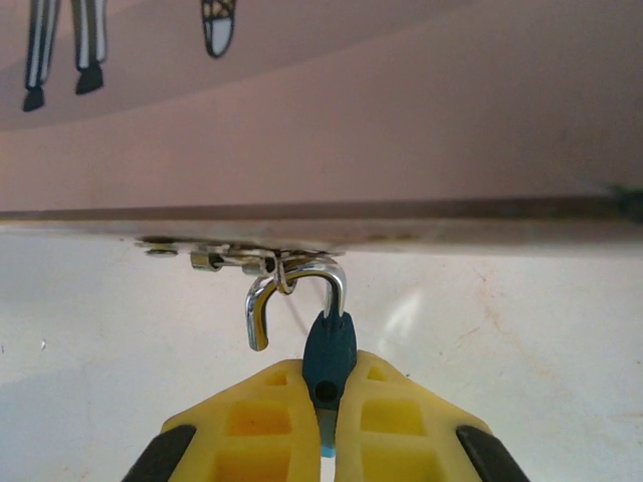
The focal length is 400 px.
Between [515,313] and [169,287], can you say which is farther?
[169,287]

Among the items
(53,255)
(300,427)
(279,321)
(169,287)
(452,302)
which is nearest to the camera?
(300,427)

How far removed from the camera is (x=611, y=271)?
0.09m

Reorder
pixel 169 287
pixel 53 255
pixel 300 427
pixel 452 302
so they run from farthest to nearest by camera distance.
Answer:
1. pixel 53 255
2. pixel 169 287
3. pixel 452 302
4. pixel 300 427

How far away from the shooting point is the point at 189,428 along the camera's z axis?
62 millimetres

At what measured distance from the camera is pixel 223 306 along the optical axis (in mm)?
156

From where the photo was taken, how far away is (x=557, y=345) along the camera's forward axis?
0.10m

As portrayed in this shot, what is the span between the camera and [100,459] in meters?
0.20

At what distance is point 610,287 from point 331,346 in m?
0.07

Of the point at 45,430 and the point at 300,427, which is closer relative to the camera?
the point at 300,427

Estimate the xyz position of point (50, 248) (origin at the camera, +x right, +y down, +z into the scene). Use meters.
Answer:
(-0.151, 0.004, 0.220)

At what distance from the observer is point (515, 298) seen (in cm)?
10.4

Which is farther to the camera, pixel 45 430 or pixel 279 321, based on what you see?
pixel 45 430

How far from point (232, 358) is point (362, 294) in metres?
0.06

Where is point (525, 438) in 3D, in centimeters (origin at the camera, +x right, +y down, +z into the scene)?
(5.4, 5.2, 10.3)

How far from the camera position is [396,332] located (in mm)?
121

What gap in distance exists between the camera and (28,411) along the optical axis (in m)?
0.23

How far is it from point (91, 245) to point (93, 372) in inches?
2.54

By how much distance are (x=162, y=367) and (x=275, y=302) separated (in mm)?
70

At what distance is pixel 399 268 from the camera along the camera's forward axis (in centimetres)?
12.0

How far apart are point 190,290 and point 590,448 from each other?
14.2cm

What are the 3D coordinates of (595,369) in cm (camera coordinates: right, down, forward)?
(6.7, 3.1, 9.5)

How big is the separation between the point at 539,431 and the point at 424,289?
4.6 centimetres
